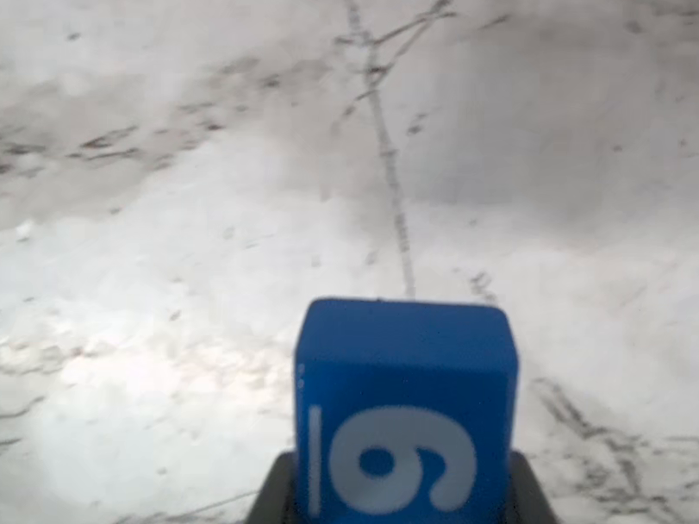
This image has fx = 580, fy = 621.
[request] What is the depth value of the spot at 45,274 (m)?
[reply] The depth is 0.139 m.
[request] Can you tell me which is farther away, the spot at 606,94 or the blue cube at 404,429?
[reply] The spot at 606,94.
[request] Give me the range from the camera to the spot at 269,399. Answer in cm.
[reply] The camera is 14.8 cm from the spot at 269,399.
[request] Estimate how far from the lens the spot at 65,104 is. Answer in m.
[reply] Roughly 0.123 m.
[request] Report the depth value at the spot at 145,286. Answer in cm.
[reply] Looks like 13.8 cm.
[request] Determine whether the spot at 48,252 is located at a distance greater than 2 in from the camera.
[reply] yes
